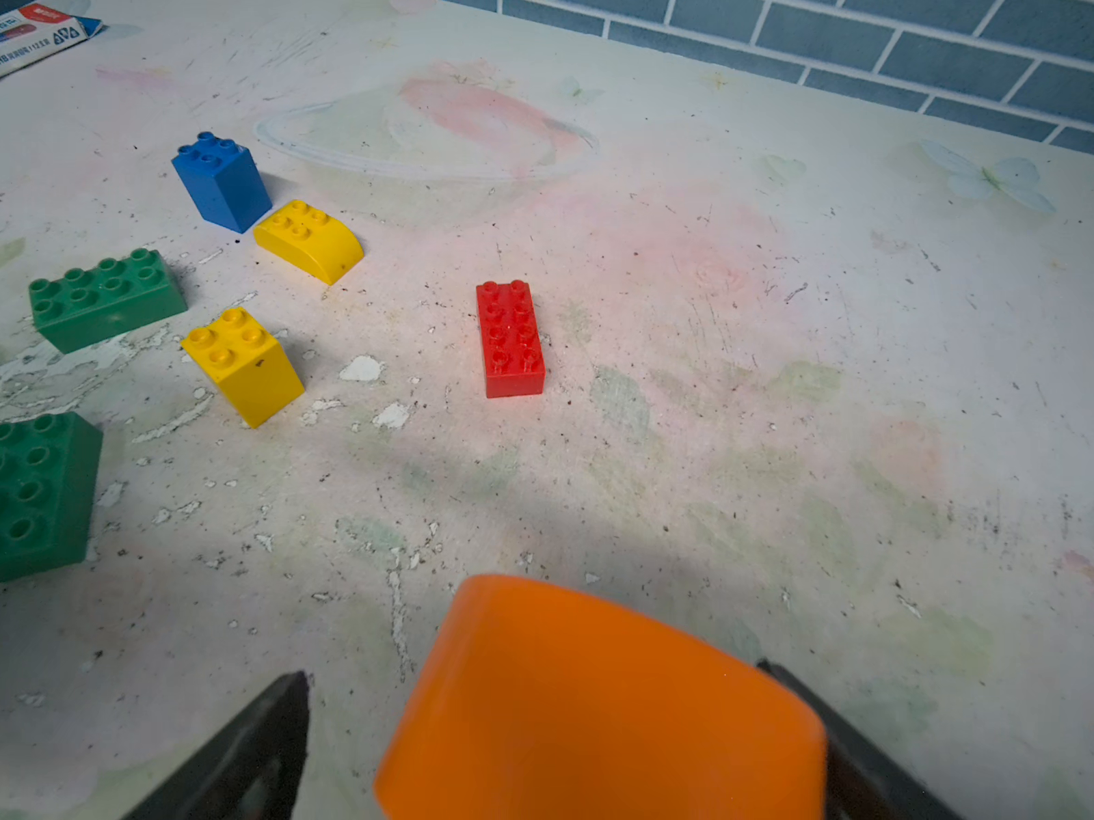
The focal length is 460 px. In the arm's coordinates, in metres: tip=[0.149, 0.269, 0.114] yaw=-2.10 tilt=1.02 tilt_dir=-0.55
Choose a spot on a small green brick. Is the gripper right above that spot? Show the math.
Small green brick: pixel (27, 534)
Spot straight below the gripper: (520, 687)
Error right in the picture ≈ -0.197 m
Error up in the picture ≈ 0.055 m
Picture right, in the arm's axes = (cos(yaw), sin(yaw)) = (cos(-2.10), sin(-2.10)) = (-0.505, -0.863)
Picture up, in the arm's axes = (-sin(yaw), cos(yaw)) = (0.863, -0.505)
Move = error right × picture right + error up × picture up = -0.197 × (-0.505, -0.863) + 0.055 × (0.863, -0.505) = (0.147, 0.142) m
New position = tip + move = (0.149, 0.269) + (0.147, 0.142) = (0.296, 0.411) m
Distance to move = √(0.147² + 0.142²) = 0.204 m
Lined up (within 0.02 m)? 0.204 ≥ 0.02, so no
